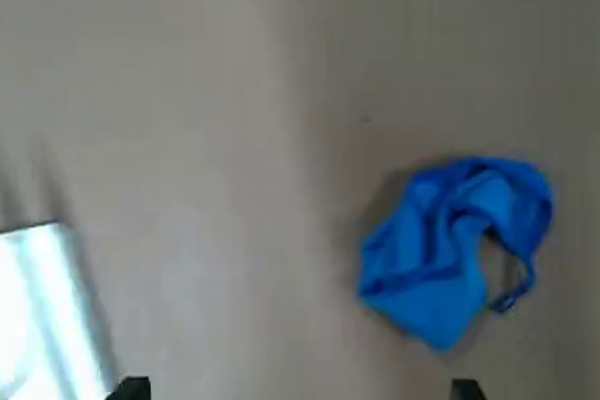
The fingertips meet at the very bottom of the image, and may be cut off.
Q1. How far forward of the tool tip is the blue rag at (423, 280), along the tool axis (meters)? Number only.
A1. 0.214

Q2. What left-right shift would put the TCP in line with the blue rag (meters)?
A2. 0.072 right

